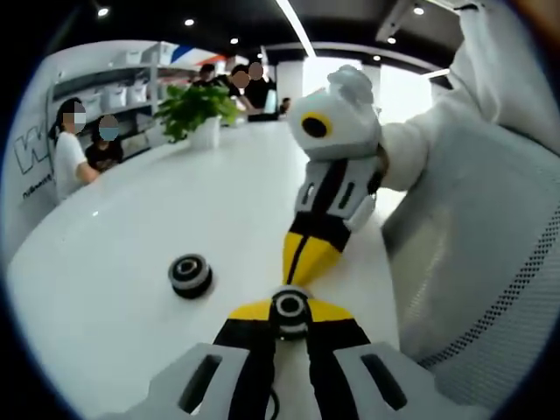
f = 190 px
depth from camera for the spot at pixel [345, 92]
118 mm

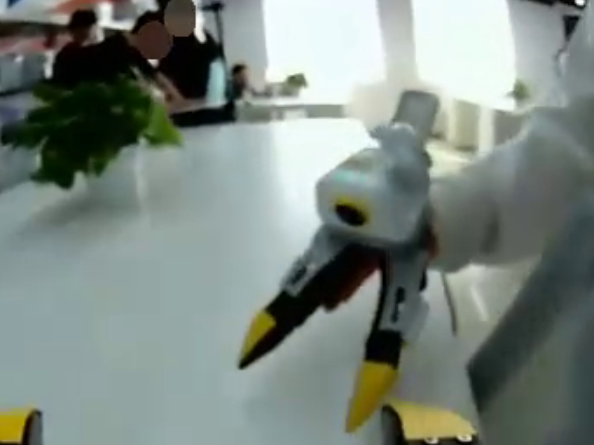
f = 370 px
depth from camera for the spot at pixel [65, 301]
394 mm

